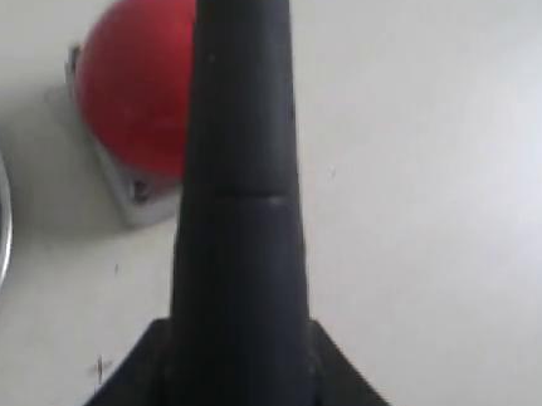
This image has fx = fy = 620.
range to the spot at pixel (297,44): 35 cm
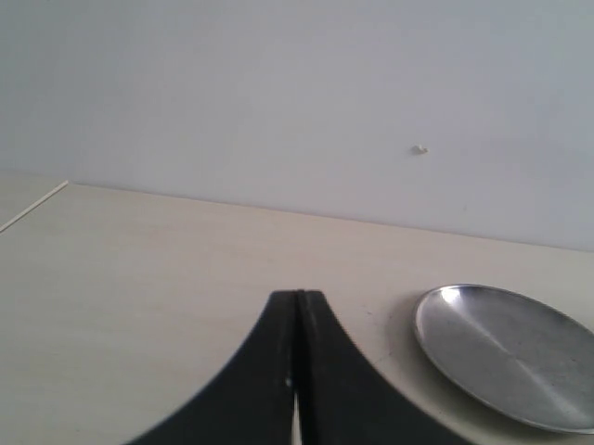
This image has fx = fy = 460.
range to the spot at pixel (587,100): 62 cm
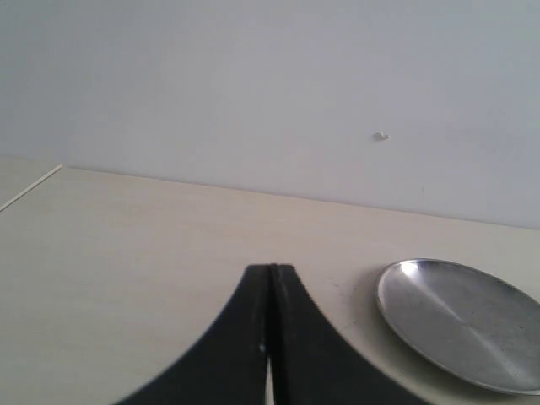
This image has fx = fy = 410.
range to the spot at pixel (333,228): 63 cm
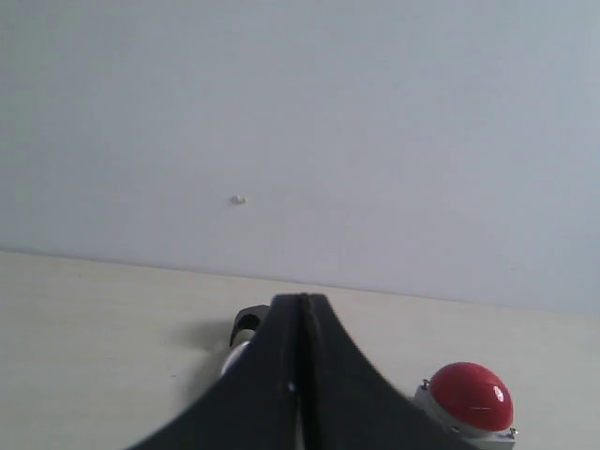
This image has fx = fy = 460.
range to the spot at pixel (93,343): 51 cm
